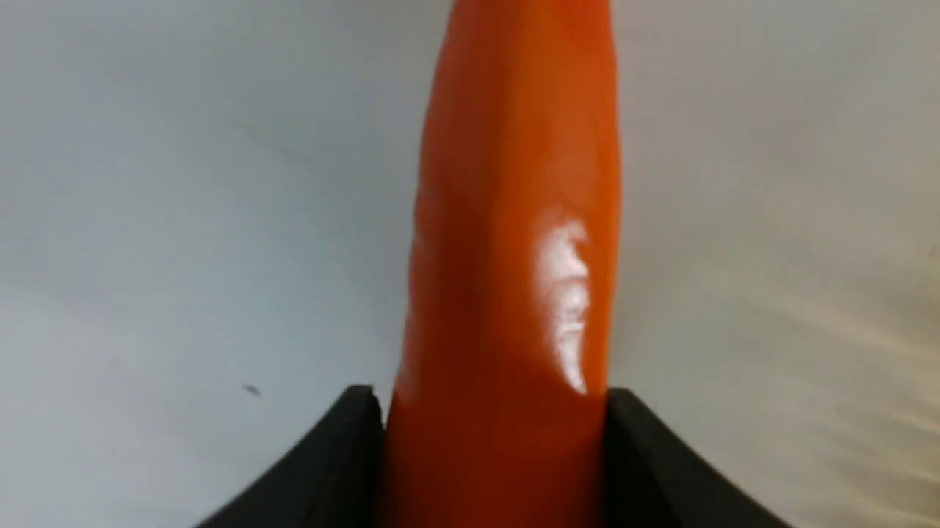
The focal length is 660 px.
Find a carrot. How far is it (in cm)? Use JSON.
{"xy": [494, 453], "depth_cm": 8.7}
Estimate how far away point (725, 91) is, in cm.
10.9
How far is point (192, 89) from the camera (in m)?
0.119
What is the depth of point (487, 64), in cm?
8.9
